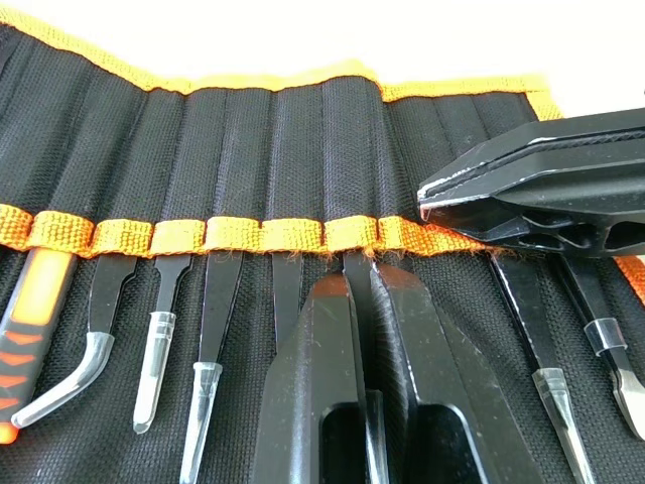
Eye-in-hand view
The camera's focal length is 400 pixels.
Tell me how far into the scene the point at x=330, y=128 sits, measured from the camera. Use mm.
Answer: That's 130mm.
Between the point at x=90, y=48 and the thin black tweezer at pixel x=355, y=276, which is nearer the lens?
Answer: The thin black tweezer at pixel x=355, y=276 is closer to the camera.
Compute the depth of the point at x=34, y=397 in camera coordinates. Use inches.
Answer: Depth: 3in.
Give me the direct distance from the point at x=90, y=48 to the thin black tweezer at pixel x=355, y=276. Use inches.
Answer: Approximately 5in.
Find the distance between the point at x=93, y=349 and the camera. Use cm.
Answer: Its depth is about 9cm.
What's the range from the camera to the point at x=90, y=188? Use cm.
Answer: About 11cm from the camera.
